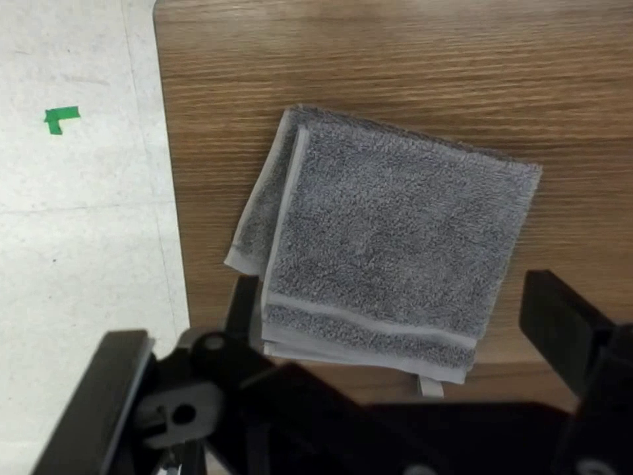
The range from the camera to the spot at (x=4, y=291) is 1196 mm.
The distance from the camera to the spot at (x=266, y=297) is 393 mm.
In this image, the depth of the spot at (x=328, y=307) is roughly 404 mm.
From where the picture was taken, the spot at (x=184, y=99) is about 349 mm away.
